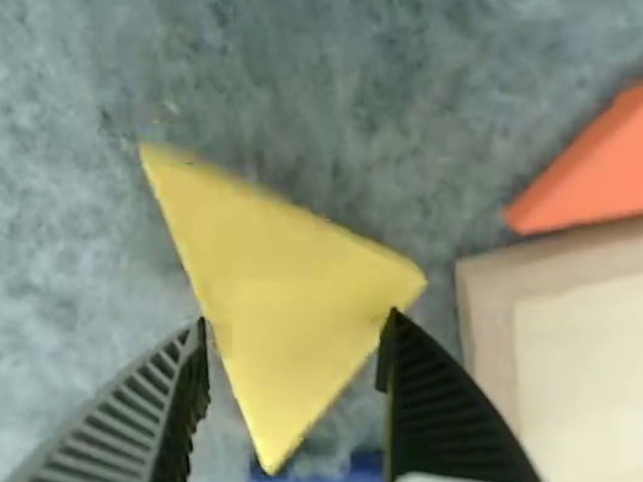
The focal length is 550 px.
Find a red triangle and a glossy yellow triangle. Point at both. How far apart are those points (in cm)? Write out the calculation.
Red triangle: pixel (609, 175), depth ≈ 12.2 cm
Glossy yellow triangle: pixel (298, 292), depth ≈ 13.2 cm
Difference across the image ≈ 7.3 cm
Depth difference = 13.2 − 12.2 = 1.0 cm
Straight-line distance = √(difference across the image² + depth difference²) = √(7.3² + 1.0²) = 7.4 cm
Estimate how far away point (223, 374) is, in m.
0.149
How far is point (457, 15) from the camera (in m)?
0.114
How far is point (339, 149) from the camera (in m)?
0.126
